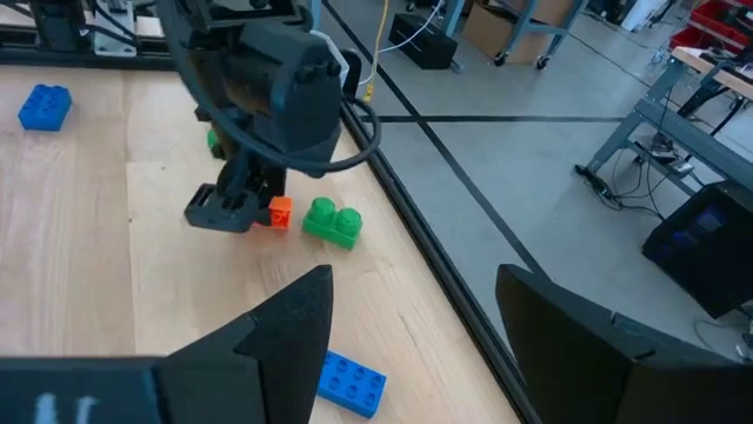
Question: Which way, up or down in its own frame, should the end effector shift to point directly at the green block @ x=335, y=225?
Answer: down

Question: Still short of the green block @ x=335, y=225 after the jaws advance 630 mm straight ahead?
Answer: nope

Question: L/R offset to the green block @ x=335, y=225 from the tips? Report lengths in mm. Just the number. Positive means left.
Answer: 59

